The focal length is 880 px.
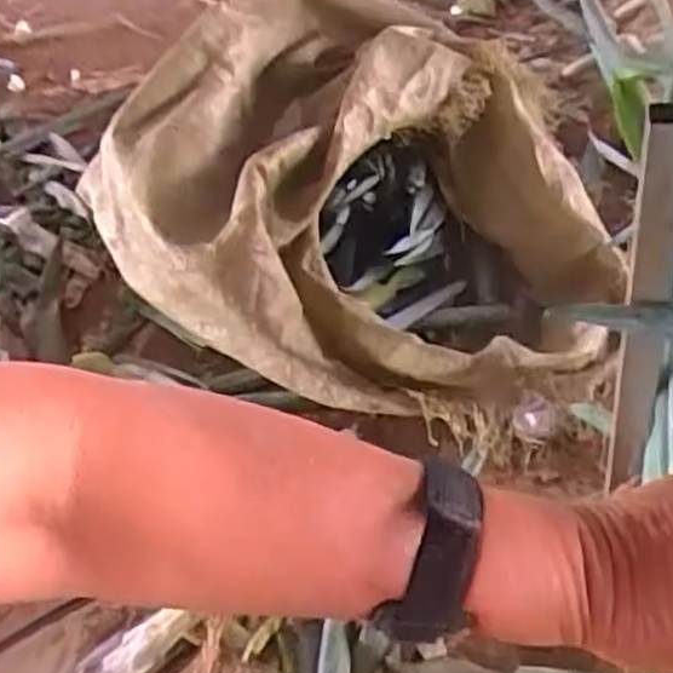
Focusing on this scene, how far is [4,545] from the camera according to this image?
270 mm

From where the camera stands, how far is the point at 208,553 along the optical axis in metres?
0.296

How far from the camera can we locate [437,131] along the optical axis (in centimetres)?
117.0

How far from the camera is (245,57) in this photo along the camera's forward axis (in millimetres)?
1225

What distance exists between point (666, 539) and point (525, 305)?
2.420 feet

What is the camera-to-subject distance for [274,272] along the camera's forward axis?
0.939 m

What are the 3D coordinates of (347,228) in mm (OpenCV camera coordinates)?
(15, -134, 1091)

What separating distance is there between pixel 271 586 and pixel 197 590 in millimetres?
25

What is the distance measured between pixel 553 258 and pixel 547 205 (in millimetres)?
67

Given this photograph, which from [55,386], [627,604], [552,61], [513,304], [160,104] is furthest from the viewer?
[552,61]

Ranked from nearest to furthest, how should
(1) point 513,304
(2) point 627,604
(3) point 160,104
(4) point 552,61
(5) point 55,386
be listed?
(5) point 55,386 → (2) point 627,604 → (1) point 513,304 → (3) point 160,104 → (4) point 552,61

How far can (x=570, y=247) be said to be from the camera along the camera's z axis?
106.5 cm

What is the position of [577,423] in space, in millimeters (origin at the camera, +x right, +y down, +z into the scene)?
(259, 93, 926)

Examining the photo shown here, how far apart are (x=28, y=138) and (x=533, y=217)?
1136 mm

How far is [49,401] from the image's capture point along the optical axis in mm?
281

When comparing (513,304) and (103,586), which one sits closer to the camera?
(103,586)

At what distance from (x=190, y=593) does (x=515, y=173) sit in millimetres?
934

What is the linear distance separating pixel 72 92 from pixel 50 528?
6.133 ft

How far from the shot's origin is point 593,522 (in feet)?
1.108

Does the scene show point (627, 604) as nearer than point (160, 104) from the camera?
Yes

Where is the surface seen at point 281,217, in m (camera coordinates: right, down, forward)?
(-0.063, -0.137, 1.018)

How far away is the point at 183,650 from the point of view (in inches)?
31.22
